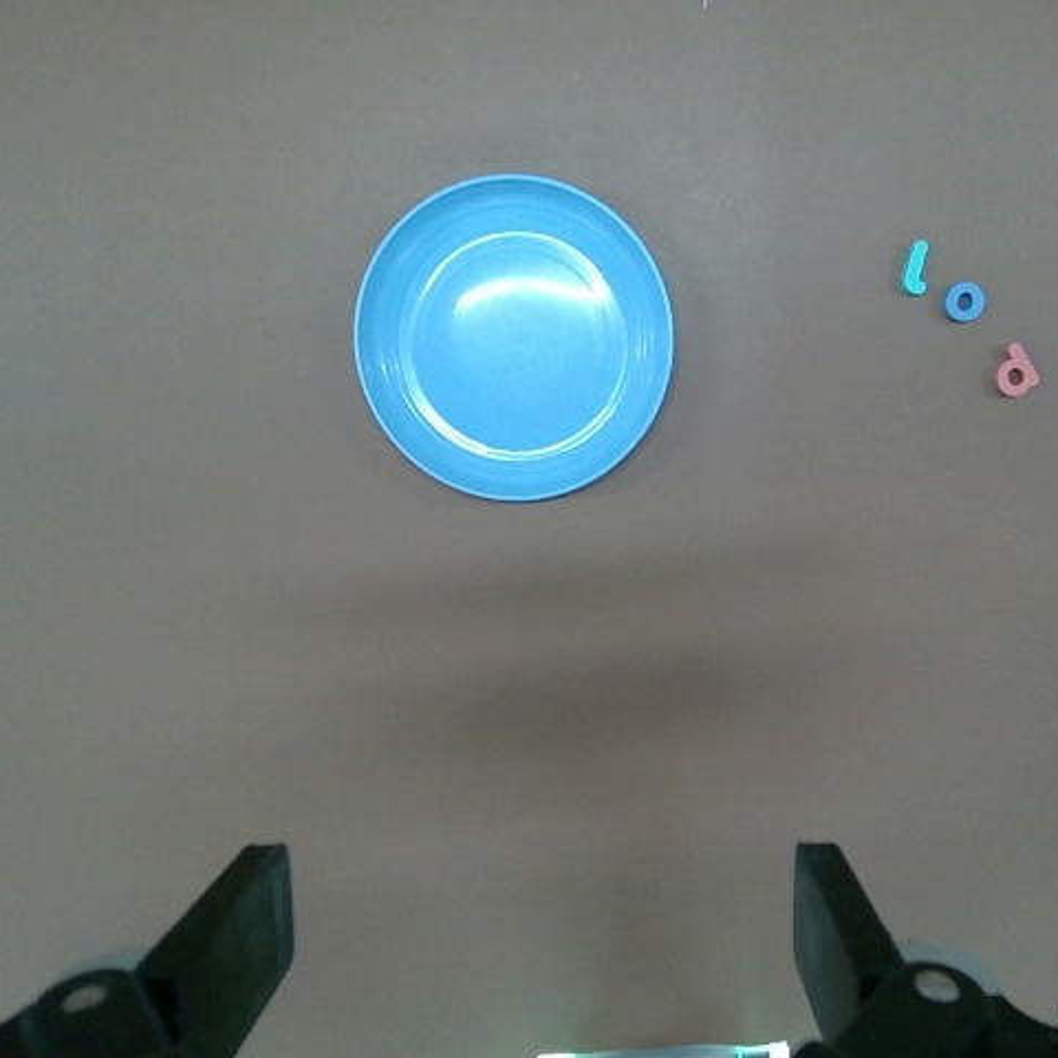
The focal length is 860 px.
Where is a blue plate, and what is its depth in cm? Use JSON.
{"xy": [512, 320], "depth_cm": 54.5}
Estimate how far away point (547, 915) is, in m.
0.633
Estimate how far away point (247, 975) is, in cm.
13.2
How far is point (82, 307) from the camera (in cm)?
54.3
